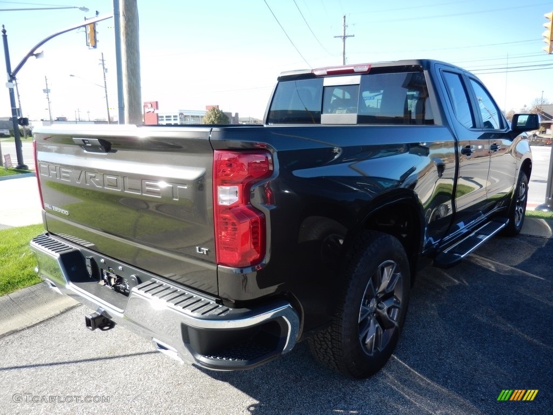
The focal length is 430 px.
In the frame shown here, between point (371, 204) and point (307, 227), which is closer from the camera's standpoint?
point (307, 227)

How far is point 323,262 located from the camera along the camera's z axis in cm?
216

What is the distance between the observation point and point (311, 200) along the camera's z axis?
2.04m

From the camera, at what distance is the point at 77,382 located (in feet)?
8.78

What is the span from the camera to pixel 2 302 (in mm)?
3625

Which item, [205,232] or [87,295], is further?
[87,295]

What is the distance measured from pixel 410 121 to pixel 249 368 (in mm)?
2515

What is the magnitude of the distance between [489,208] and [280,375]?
3127 millimetres

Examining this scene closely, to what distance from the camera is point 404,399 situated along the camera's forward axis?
2488 mm

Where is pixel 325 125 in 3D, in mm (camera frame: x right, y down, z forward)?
(265, -438, 2297)

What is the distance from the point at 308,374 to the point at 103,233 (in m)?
1.53

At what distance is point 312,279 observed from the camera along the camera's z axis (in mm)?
2133

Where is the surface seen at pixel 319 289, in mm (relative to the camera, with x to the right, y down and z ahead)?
(221, 416, 2180)

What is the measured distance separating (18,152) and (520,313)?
16508mm

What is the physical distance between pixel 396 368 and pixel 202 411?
4.16 feet

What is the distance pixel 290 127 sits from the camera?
80.4 inches

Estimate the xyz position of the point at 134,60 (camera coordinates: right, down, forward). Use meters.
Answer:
(-2.35, -2.42, 7.08)

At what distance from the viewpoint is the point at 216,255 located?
1.91 meters

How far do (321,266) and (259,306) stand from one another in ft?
1.32

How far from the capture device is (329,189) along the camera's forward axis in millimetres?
2143

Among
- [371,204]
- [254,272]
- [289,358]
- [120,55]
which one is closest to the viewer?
[254,272]

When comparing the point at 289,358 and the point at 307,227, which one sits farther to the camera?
the point at 289,358

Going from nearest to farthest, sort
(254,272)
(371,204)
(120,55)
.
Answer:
(254,272), (371,204), (120,55)
